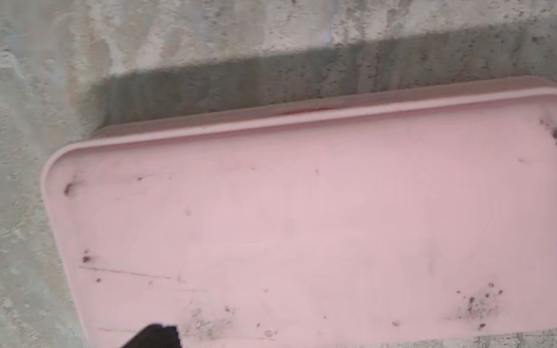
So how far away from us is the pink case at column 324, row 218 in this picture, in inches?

approximately 5.9 in

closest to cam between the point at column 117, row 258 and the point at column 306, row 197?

the point at column 306, row 197

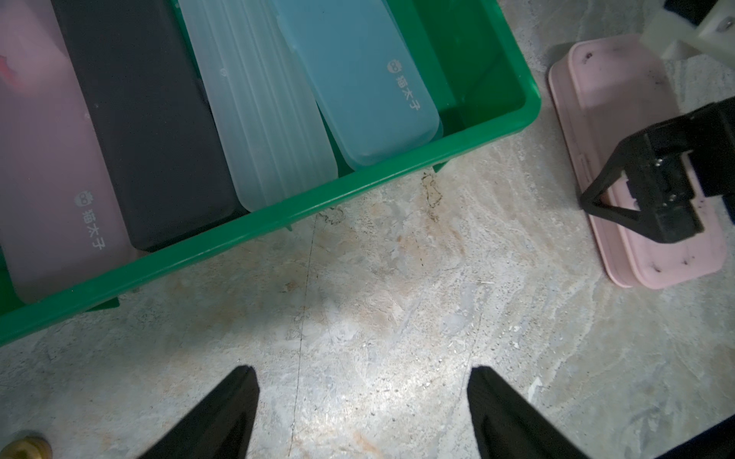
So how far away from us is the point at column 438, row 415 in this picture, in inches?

approximately 7.9 in

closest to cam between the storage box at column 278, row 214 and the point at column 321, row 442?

the storage box at column 278, row 214

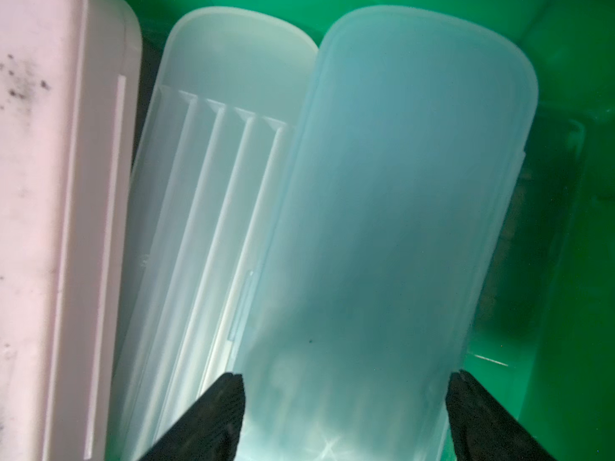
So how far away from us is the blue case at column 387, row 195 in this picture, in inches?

approximately 3.8 in

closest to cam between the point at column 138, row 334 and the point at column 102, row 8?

the point at column 102, row 8

